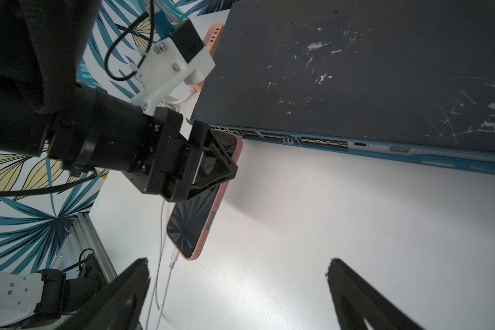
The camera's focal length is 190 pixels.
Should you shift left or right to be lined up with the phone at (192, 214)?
Left.
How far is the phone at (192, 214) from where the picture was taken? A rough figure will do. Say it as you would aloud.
Twenty-three centimetres.
